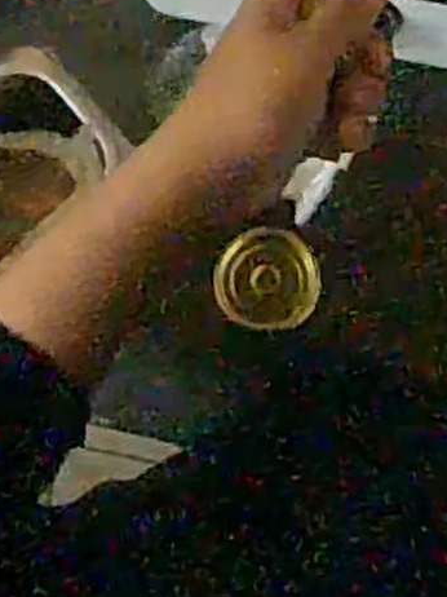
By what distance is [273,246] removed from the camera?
607 millimetres

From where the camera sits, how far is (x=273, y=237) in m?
0.605

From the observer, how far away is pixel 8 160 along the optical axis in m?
0.545

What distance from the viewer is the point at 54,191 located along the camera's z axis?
557 millimetres
